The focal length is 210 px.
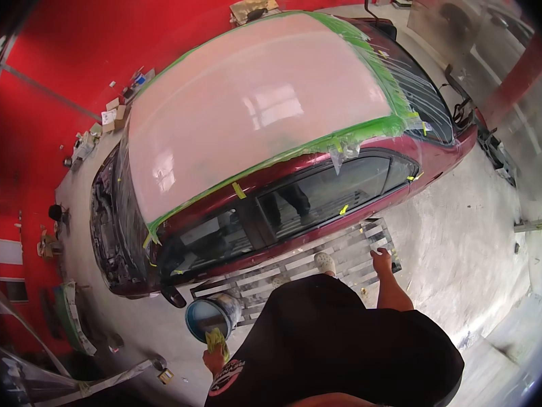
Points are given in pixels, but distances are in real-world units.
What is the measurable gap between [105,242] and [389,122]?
9.230 ft

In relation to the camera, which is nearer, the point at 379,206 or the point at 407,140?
the point at 407,140

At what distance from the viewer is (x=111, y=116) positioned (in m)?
3.14

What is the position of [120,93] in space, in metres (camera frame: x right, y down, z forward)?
(-2.994, -2.229, 2.936)

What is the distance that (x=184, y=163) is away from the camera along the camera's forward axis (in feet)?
3.42

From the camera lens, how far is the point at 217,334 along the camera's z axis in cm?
62.6

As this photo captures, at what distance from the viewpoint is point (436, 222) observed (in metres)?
1.90

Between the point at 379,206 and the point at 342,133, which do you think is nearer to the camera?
the point at 342,133

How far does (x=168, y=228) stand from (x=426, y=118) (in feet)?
4.81

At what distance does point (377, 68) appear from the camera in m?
0.79

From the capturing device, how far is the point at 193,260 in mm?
1597

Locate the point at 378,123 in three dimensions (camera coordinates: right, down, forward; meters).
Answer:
(0.443, -0.330, 0.730)

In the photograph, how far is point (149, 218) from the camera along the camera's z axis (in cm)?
117.3

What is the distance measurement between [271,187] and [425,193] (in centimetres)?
214.7

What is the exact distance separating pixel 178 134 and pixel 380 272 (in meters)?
1.12

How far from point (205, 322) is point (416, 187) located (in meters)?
1.65

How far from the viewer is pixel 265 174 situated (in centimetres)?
80.3

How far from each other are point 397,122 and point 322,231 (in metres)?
0.87

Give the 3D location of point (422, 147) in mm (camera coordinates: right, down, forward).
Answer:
(783, -295, 844)

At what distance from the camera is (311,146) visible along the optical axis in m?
0.77
